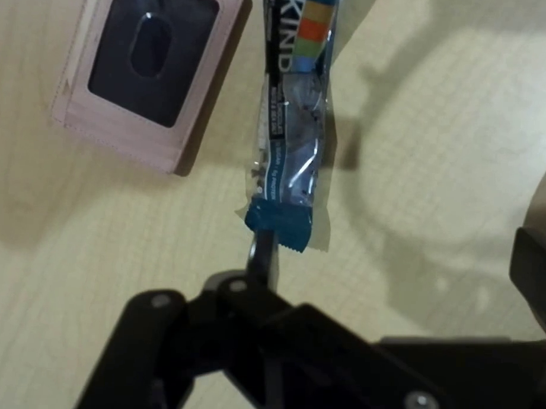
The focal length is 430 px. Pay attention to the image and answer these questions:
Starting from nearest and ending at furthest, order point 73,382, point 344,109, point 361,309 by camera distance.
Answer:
point 344,109 < point 361,309 < point 73,382

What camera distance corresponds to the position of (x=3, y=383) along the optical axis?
0.363m

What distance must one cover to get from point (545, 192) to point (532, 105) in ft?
0.172

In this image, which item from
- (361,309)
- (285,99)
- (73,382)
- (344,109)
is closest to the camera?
(285,99)

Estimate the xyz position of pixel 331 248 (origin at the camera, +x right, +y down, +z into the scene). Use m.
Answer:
(0.038, 0.028, 0.277)

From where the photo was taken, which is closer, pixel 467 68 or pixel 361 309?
pixel 467 68

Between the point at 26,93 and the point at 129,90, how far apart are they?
0.073 m

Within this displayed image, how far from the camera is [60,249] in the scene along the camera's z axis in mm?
312

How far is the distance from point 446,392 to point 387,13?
0.204m

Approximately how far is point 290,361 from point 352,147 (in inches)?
7.15

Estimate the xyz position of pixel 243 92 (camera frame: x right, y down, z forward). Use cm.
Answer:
(-1.7, -6.5, 25.4)

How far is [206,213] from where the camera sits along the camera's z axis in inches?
11.19

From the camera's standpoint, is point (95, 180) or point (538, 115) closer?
point (538, 115)

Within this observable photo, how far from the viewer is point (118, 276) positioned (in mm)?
312

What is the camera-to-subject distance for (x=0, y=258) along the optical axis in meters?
0.323

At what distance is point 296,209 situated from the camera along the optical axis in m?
0.253

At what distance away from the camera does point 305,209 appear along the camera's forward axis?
25.2 cm

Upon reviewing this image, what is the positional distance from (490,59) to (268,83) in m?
0.121

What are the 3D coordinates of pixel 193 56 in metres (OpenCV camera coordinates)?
(-0.043, -0.081, 0.242)

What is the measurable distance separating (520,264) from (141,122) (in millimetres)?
209

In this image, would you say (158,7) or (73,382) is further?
(73,382)

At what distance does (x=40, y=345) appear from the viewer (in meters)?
0.344

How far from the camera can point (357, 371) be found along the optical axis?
77mm
